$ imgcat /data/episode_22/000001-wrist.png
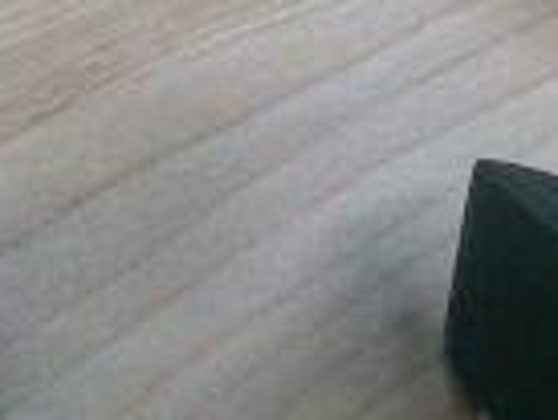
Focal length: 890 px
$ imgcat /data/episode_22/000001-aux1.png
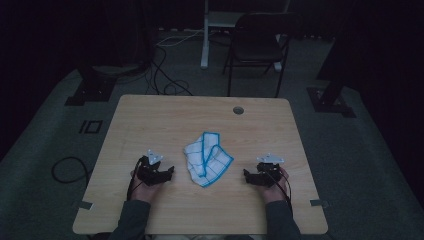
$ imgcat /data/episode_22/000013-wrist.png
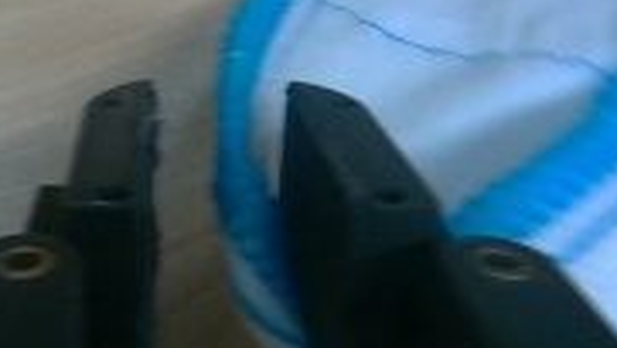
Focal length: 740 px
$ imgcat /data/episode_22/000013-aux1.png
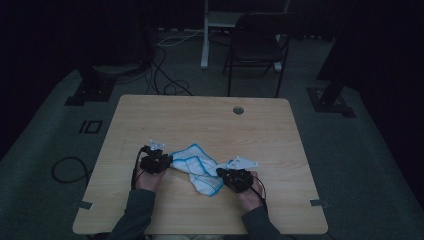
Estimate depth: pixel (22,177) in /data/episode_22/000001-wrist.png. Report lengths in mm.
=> 112 mm
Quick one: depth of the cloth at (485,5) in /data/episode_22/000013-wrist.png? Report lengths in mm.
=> 167 mm
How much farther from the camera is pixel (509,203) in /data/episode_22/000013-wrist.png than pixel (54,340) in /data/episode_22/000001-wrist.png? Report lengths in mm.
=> 28 mm
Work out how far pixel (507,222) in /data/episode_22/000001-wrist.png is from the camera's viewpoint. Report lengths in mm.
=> 88 mm
